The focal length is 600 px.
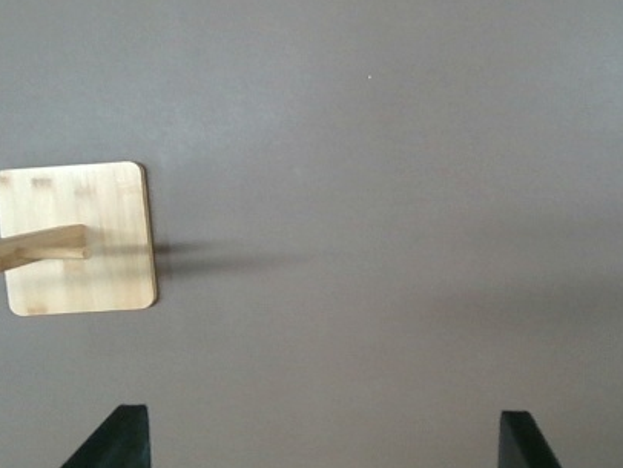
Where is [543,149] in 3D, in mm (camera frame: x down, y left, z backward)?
(-91, -250, -618)

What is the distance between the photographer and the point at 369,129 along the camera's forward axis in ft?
2.072

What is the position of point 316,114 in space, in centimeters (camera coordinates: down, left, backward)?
(-12.8, -0.7, -63.4)

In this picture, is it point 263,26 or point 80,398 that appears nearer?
point 263,26

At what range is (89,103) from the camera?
25.75 inches

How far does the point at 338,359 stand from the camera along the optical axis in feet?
2.178

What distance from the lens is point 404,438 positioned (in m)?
0.668

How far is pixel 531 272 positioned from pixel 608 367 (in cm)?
14.0

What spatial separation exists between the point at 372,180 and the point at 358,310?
0.144 metres

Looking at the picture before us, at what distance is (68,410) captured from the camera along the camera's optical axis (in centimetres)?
69.7

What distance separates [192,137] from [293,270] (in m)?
0.180

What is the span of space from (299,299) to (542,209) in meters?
0.282

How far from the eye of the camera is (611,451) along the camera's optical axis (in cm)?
64.9

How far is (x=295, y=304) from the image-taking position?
0.661 meters

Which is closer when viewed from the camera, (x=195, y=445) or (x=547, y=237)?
(x=547, y=237)

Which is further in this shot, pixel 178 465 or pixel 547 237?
pixel 178 465

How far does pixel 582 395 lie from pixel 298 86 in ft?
1.519

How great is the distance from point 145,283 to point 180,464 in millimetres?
213

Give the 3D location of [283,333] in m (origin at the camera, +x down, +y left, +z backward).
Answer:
(0.110, 0.030, -0.666)

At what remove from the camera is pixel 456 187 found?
2.069 ft

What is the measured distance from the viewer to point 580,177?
2.027 ft
